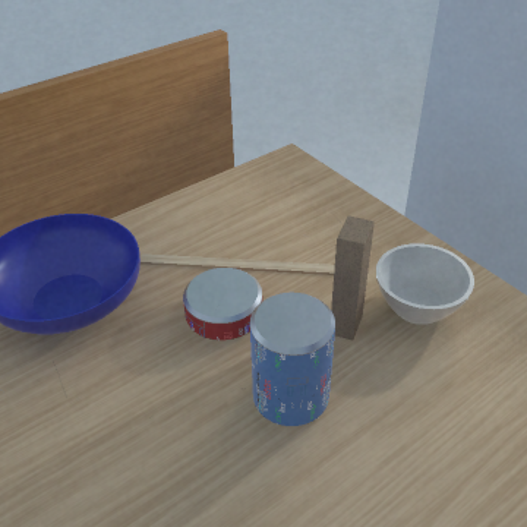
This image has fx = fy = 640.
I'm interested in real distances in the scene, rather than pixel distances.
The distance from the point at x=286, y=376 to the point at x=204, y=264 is 25.7 centimetres.
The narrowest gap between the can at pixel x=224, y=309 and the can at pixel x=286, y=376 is 5.3 centimetres.
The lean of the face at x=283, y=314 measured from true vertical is 90 deg.
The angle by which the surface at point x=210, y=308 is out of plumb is 89 deg.
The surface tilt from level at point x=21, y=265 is 39 deg.
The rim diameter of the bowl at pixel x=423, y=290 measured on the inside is 9.4 centimetres.
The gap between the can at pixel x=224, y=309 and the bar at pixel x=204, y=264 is 3.2 centimetres.
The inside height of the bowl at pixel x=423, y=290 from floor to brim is 4.3 centimetres.
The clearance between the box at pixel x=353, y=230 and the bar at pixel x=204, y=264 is 5.8 centimetres.
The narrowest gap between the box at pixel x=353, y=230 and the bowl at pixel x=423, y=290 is 1.3 centimetres.
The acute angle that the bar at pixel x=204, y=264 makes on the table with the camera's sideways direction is 6 deg.
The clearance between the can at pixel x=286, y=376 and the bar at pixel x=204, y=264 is 14.3 centimetres.
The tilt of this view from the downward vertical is 49 deg.
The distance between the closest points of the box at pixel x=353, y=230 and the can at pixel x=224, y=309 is 7.6 centimetres.
